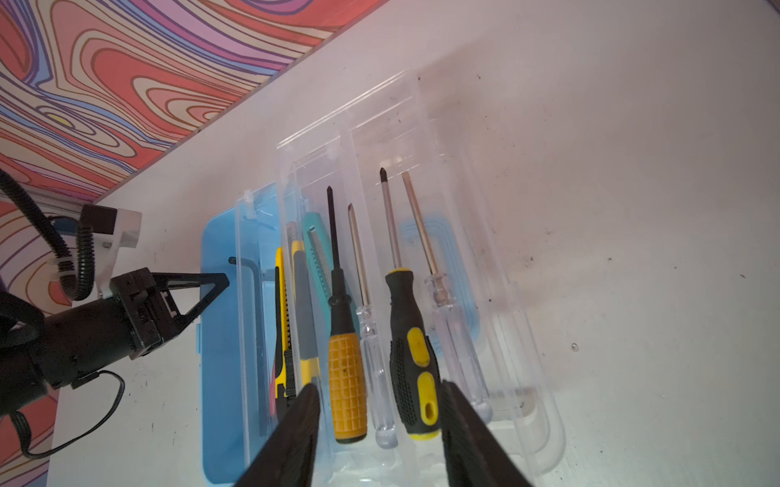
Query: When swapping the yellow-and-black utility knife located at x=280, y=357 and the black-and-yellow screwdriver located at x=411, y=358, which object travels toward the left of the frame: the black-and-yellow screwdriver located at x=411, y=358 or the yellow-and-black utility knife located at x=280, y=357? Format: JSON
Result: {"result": "the black-and-yellow screwdriver"}
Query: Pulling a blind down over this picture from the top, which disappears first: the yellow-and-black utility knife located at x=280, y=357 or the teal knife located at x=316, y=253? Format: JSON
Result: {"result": "the teal knife"}
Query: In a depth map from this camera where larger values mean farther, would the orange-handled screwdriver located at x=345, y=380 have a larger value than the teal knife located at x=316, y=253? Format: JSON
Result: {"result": "no"}
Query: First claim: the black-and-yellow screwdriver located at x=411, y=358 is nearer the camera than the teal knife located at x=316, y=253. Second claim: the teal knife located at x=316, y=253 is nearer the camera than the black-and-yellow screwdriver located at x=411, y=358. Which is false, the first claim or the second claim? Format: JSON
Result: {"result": "the second claim"}
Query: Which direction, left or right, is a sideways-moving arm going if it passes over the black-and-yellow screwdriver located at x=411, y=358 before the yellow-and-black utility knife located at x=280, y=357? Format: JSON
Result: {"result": "left"}
